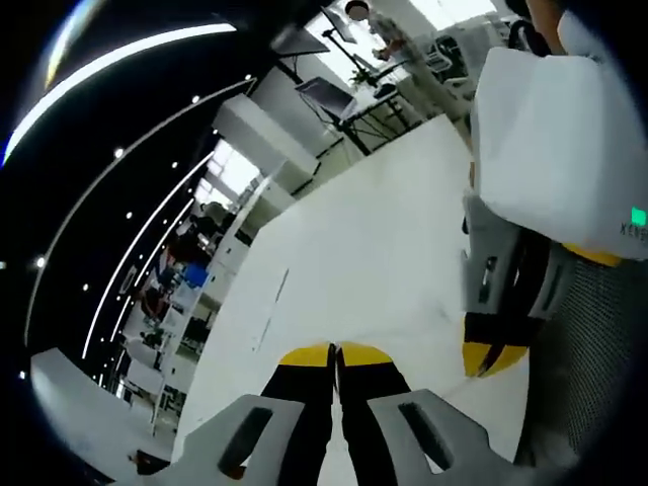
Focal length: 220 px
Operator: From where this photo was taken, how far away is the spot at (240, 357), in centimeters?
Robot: 37.6 centimeters.
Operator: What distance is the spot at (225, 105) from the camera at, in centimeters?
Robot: 316.5 centimeters.
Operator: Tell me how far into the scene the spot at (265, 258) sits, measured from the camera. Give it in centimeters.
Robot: 57.8 centimeters.
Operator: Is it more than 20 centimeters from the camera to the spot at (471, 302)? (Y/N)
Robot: N.
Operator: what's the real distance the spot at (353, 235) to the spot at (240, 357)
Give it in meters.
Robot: 0.349 meters.
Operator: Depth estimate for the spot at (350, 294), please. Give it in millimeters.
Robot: 330 millimeters.
